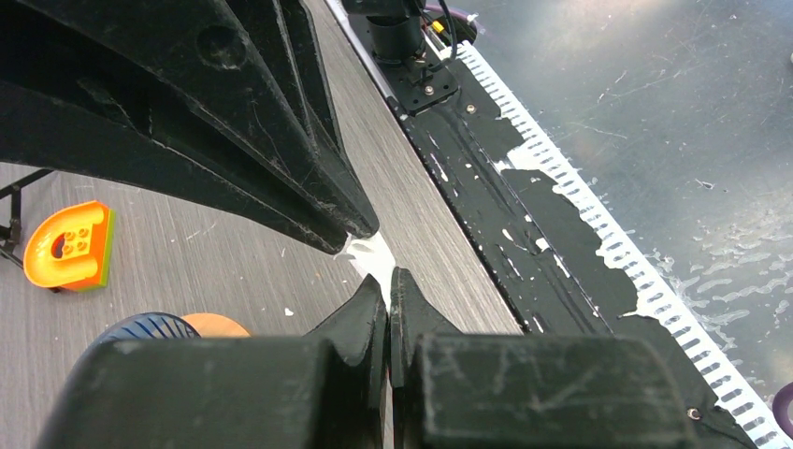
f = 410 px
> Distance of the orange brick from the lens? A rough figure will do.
roughly 17 inches
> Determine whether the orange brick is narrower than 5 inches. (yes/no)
yes
